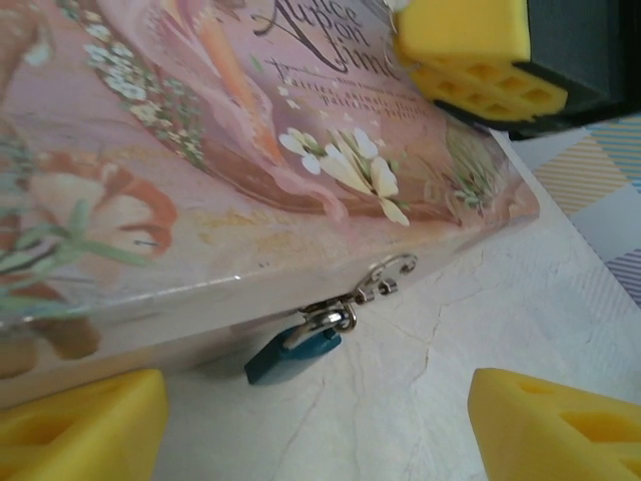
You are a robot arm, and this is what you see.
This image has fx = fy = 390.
> Which is nearer in depth, the glossy pink tin at (200,200) or the spot at pixel (451,201)?
The glossy pink tin at (200,200).
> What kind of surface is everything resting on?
A pale, marble-look surface
> What is the true 3D distance from the spot at pixel (195,48) to the glossy pink tin at (200,200)? I need it in cm.
4 cm.
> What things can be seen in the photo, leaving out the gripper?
A decorated pink box, a padlock and a metal clasp
> How far is the spot at pixel (110,185) from me, looking through this camera? I need it in cm.
5 cm.
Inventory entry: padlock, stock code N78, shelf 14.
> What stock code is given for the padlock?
N78
> Which is more close to camera, the spot at pixel (519,338) or the spot at pixel (195,48)?
The spot at pixel (195,48).
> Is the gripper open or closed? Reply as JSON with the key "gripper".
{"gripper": "open"}
